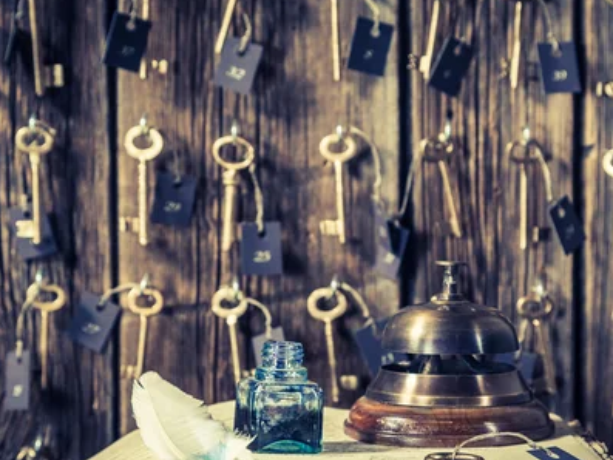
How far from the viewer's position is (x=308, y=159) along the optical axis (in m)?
2.20

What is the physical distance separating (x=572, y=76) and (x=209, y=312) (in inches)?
34.3

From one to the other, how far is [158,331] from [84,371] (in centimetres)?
17

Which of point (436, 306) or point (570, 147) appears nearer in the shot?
point (436, 306)

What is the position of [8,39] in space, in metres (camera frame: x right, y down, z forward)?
(-0.59, -0.38, 2.17)

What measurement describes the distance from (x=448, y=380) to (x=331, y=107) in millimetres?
714

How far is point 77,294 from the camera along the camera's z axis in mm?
2178

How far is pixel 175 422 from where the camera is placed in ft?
4.96

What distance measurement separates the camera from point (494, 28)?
2205 mm

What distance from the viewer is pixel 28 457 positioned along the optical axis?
2.14 m

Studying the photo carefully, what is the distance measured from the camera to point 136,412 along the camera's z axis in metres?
1.54

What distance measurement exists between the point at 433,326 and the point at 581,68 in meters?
0.78

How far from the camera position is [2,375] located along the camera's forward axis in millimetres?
2165

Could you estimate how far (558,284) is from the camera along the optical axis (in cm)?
220

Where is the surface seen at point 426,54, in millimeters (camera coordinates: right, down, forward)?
(244, -354, 2194)

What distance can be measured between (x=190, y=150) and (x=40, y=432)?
640 mm

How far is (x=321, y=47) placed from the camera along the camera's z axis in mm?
2196

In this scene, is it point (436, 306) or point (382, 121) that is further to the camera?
point (382, 121)

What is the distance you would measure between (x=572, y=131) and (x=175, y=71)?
0.81 meters

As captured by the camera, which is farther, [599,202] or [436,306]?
[599,202]

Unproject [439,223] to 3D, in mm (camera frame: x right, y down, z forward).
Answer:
(270, -14, 2198)
